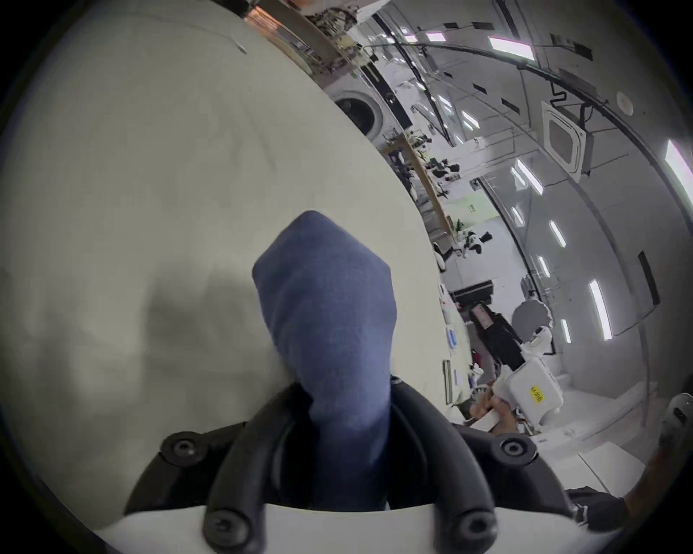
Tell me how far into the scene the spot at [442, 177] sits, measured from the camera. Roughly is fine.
about 3.83m

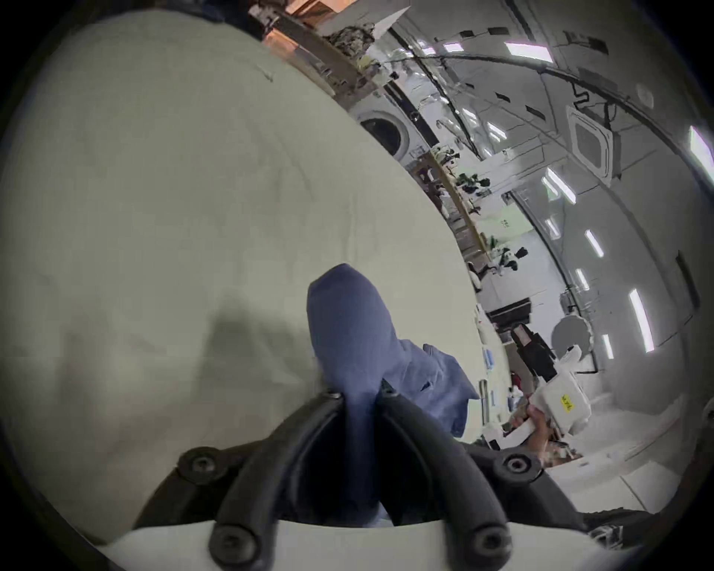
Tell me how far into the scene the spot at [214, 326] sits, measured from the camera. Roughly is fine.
about 0.13m

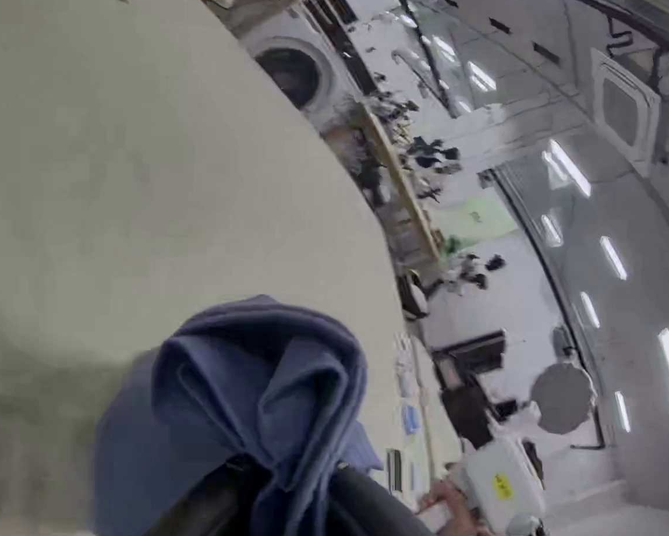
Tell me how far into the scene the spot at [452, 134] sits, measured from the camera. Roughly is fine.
about 6.52m

